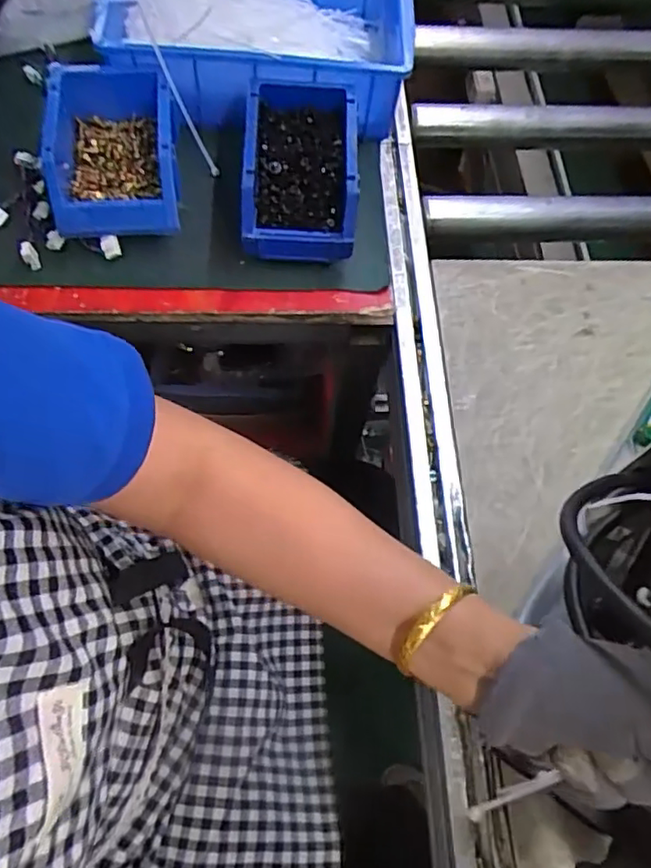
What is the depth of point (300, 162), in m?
0.535
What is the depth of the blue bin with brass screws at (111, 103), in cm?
55.6
